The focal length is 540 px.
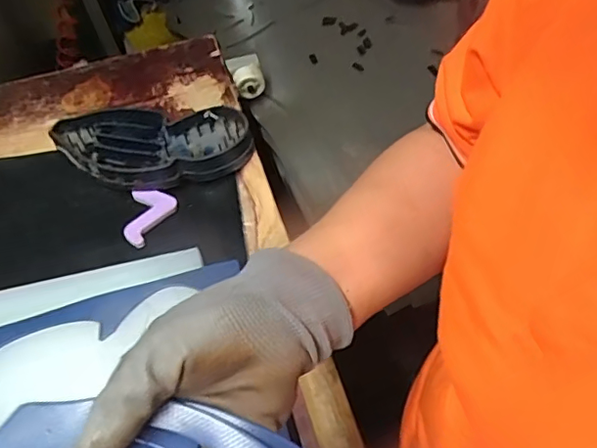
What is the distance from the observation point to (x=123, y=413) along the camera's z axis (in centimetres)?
22.9

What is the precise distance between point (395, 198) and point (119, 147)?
0.38 meters

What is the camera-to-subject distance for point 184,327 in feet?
0.79

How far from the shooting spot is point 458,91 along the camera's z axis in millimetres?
334

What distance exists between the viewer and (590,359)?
0.661 feet

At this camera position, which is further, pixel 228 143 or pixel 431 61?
pixel 431 61

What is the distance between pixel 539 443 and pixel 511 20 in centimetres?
20.1

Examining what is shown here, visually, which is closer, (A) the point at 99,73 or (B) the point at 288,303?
(B) the point at 288,303

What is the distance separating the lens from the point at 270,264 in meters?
0.28

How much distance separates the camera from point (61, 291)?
19.64 inches

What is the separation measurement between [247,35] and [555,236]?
792 mm

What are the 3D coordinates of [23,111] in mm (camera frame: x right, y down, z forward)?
(-357, -147, 708)

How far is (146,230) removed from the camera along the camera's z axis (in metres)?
0.57

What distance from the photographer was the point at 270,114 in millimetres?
781

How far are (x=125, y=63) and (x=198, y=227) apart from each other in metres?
0.32

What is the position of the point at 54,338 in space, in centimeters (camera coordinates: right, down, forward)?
(-21.2, 10.0, 47.3)

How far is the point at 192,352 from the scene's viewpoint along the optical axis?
0.24m

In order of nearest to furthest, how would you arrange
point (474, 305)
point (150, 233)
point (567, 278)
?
point (567, 278) → point (474, 305) → point (150, 233)

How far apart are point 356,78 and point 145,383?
667 millimetres

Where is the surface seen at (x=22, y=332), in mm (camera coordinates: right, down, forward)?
(-243, 95, 480)

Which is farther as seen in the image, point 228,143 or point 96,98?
point 96,98

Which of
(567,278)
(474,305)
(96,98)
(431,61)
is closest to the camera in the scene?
(567,278)

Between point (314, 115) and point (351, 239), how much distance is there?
510mm
